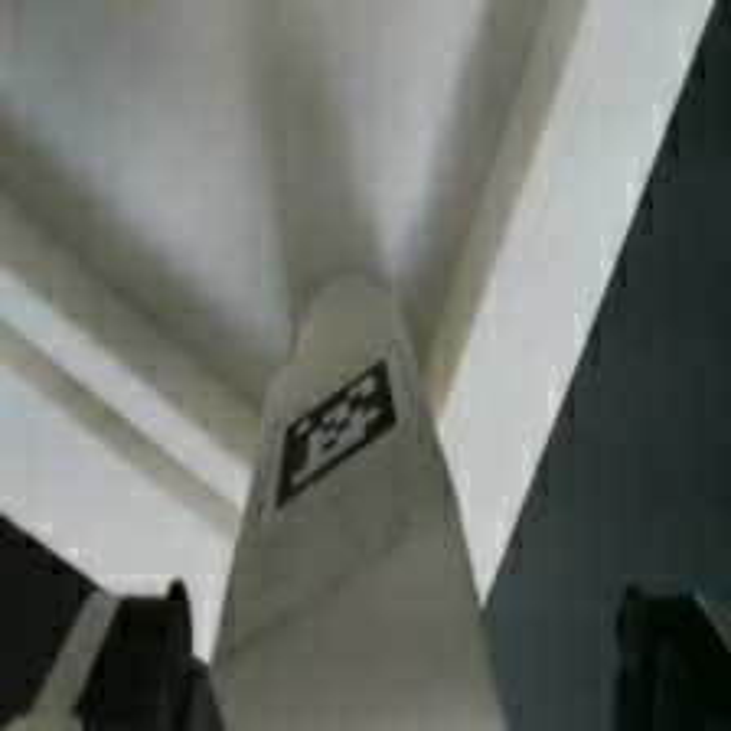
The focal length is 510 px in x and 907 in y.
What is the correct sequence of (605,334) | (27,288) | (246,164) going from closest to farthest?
1. (27,288)
2. (246,164)
3. (605,334)

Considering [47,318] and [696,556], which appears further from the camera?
[696,556]

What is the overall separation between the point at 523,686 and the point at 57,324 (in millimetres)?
154

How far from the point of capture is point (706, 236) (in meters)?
0.161

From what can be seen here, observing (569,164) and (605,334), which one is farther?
(605,334)

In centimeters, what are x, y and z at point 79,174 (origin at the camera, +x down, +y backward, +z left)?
(-2.7, -13.4, 7.6)

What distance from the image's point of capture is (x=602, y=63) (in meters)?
0.121

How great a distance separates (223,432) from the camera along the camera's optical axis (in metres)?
0.129

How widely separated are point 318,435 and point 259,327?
63 mm

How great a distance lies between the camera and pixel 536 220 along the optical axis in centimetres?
12.5

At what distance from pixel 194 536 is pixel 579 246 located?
102 mm

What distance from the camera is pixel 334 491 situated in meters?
0.073

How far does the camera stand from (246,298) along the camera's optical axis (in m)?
0.144

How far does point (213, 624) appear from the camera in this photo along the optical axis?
0.129m

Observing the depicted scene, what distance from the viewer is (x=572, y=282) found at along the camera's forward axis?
0.419 feet

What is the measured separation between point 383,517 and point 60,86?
116mm

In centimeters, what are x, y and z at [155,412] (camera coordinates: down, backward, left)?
(0.7, -12.0, 5.0)

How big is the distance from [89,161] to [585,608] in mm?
171

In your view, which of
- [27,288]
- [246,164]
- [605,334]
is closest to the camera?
[27,288]

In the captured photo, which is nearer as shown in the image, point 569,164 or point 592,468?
point 569,164

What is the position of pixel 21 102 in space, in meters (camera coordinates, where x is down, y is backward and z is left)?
(-0.037, -0.130, 0.088)

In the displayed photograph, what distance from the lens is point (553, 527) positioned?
171 millimetres
